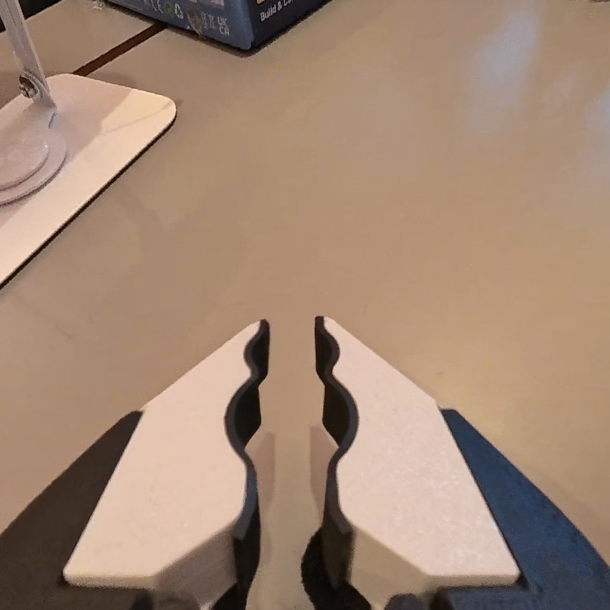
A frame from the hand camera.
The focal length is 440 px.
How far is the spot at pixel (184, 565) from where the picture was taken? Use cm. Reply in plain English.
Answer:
Seen from the camera, the spot at pixel (184, 565) lies at a depth of 5.9cm.
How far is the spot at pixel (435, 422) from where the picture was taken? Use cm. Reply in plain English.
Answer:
Seen from the camera, the spot at pixel (435, 422) lies at a depth of 8.9cm.
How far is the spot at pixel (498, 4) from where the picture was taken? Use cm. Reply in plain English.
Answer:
Seen from the camera, the spot at pixel (498, 4) lies at a depth of 38.2cm.
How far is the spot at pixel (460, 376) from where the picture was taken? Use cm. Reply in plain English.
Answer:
Seen from the camera, the spot at pixel (460, 376) lies at a depth of 19.5cm.
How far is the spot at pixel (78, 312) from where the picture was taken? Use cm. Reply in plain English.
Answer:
Seen from the camera, the spot at pixel (78, 312) lies at a depth of 25.2cm.
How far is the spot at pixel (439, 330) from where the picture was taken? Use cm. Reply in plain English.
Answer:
Seen from the camera, the spot at pixel (439, 330) lies at a depth of 21.2cm.
